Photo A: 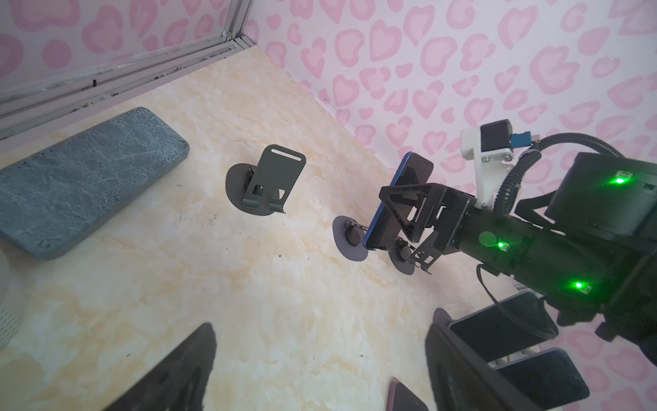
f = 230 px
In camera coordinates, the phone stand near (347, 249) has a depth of 15.7 inches.
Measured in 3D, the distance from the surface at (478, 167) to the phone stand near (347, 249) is 8.7 inches.
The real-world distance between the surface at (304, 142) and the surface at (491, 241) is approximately 14.0 inches.
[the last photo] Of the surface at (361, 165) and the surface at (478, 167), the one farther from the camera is the surface at (361, 165).
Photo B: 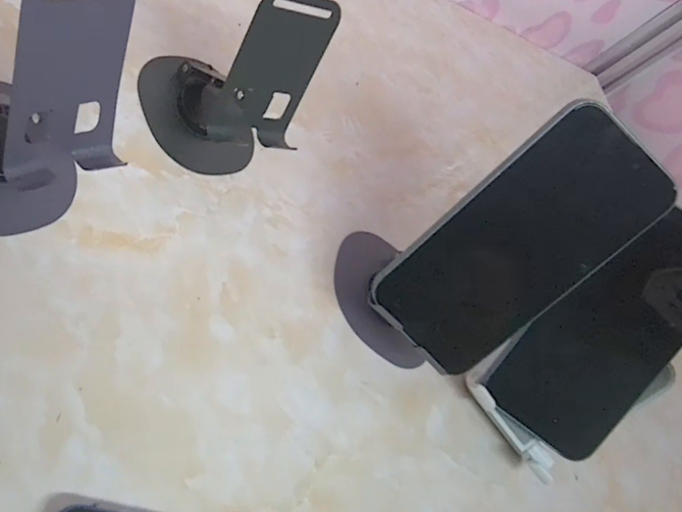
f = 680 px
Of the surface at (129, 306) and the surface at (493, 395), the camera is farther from the surface at (493, 395).
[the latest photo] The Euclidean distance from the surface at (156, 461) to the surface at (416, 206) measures 11.7 inches.
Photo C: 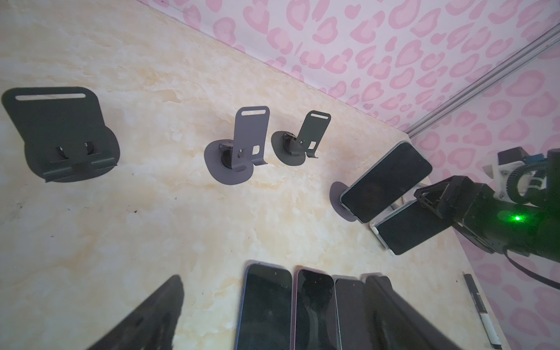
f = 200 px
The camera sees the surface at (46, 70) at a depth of 10.4 inches.
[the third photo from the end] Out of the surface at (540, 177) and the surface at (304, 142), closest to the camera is the surface at (304, 142).
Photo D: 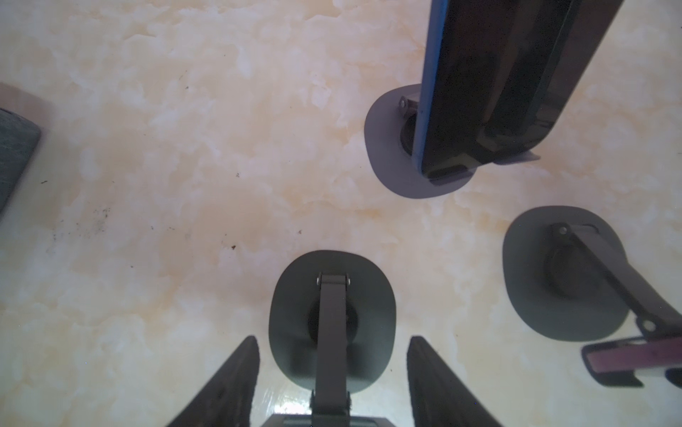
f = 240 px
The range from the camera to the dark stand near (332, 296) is 5.6 inches.
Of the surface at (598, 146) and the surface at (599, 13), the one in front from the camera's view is the surface at (599, 13).
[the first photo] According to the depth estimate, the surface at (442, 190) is 9.3 inches from the camera.
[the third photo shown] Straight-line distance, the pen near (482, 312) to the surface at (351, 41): 28.2 inches.
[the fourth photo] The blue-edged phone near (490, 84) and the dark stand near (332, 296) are 4.8 inches apart.
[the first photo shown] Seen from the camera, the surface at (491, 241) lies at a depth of 9.3 inches.
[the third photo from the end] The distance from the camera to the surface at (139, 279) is 13.3 inches.
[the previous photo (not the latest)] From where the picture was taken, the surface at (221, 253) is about 10.4 inches away.
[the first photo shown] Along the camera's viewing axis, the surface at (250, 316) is 10.1 inches out.
